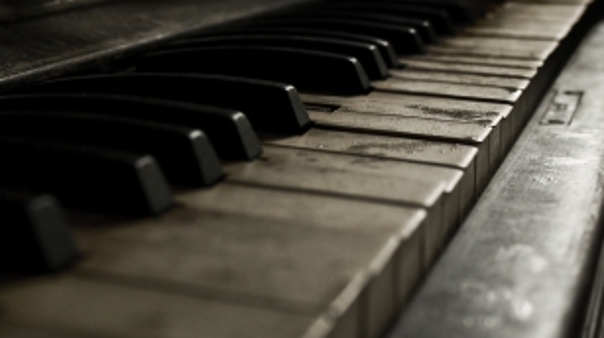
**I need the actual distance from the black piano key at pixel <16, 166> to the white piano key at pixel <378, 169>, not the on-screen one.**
7.9 cm.

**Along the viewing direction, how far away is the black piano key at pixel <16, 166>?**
28.4 cm.

